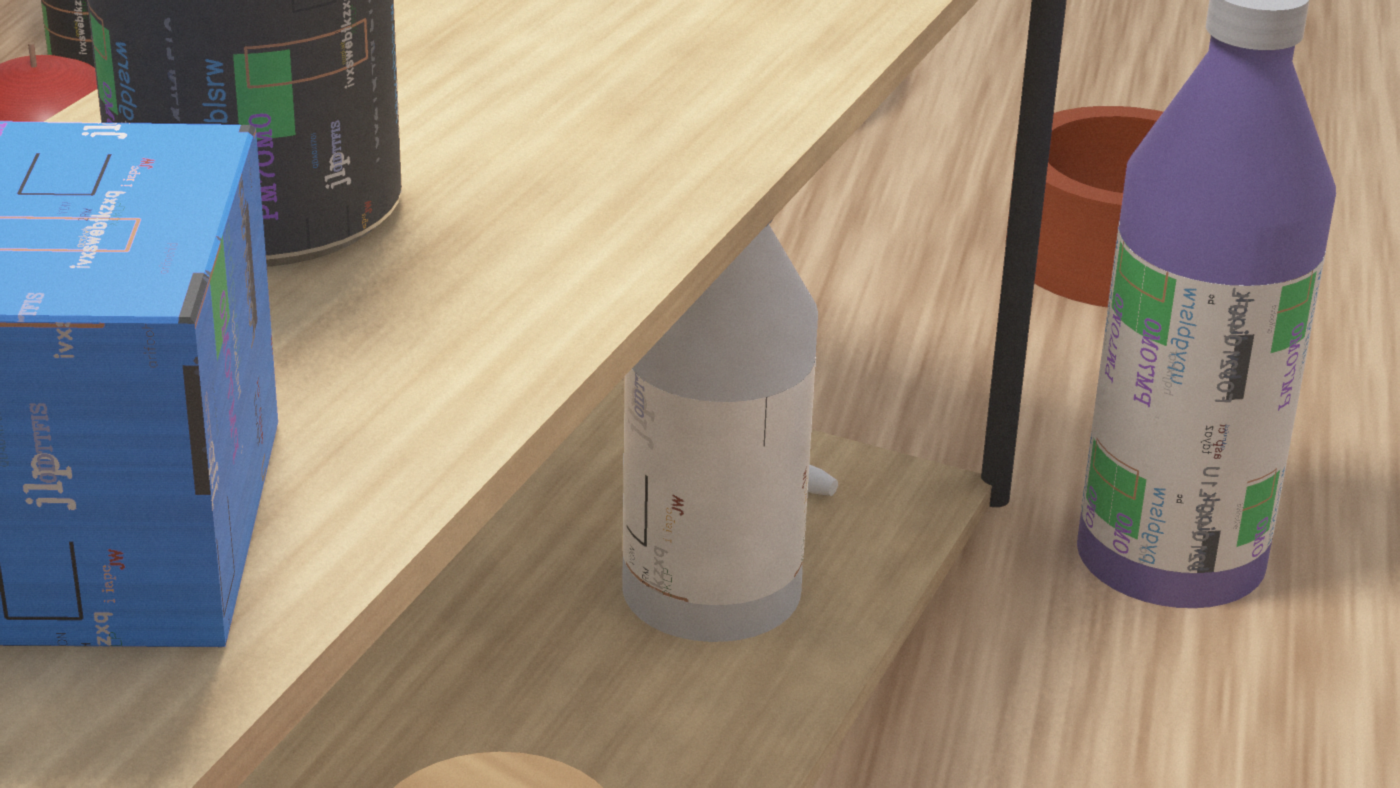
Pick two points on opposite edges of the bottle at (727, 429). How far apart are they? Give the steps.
Physical size ≈ 5.9 cm
Edge pixels: (624, 423), (810, 434)
Size in pixels = √((810 - 624)² + (434 - 423)²) = 186 px
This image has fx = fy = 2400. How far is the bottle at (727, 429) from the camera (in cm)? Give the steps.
Distance from the camera = focal length × physical size / size in pixels = 2400 × 5.9 / 186 = 76.1 cm
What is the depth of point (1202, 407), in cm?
78.1
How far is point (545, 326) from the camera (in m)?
0.513
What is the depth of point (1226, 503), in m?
0.802
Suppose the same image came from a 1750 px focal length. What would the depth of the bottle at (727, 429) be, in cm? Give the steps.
Distance from the camera = focal length × physical size / size in pixels = 1750 × 5.9 / 186 = 55.5 cm
